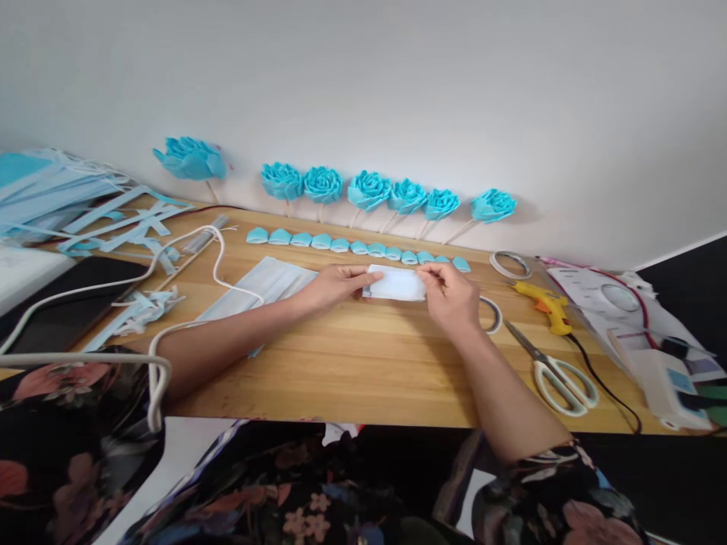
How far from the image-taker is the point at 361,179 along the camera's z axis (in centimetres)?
34.1

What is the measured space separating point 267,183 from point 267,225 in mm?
104

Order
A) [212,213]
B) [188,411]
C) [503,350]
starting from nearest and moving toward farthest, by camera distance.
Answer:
[188,411]
[503,350]
[212,213]

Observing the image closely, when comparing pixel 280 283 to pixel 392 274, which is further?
pixel 280 283

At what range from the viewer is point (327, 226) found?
463 millimetres

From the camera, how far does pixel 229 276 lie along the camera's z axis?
34.6 centimetres

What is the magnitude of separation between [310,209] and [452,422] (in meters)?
0.470

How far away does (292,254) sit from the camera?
391 mm

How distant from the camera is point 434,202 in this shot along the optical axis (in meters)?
0.369

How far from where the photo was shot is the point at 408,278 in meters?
0.315

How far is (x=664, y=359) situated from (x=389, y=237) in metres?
0.530

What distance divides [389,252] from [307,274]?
0.157m

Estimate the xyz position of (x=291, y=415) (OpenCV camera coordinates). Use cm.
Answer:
(-7.4, 19.8, 25.1)

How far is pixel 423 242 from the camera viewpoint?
0.494 metres

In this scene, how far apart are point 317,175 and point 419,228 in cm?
22.5

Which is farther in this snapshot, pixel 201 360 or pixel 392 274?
pixel 392 274

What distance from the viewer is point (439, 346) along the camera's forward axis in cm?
33.5

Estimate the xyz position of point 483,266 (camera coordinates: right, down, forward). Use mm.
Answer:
(249, -16, 482)

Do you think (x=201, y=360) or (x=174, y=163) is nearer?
(x=201, y=360)

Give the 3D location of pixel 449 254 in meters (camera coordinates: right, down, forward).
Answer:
(0.174, -0.049, 0.477)

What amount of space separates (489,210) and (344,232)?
252 millimetres

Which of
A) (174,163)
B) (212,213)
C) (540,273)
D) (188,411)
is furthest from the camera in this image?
(540,273)

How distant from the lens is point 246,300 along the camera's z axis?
0.322 metres
